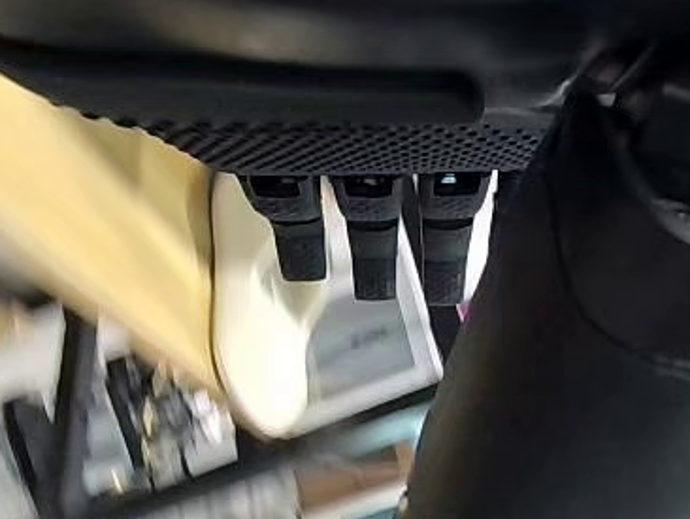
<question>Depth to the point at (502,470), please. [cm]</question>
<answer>7.3 centimetres</answer>
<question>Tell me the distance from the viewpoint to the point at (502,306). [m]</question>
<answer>0.069 metres</answer>
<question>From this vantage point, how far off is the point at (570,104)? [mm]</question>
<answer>59 millimetres</answer>
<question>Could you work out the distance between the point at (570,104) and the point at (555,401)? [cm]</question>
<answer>3.4 centimetres</answer>
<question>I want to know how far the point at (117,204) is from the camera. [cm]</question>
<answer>37.3 centimetres</answer>
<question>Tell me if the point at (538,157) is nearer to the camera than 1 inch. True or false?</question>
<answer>False</answer>
